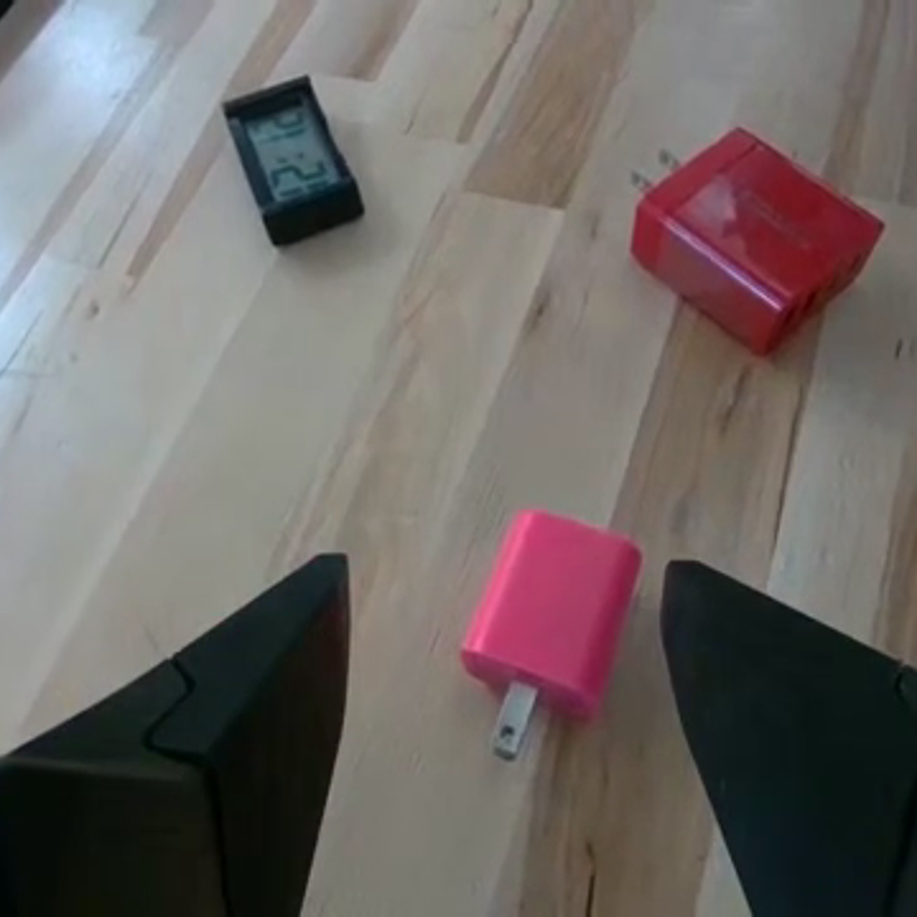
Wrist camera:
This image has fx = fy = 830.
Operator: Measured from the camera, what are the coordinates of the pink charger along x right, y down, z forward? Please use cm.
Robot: (2.8, 3.3, 18.9)
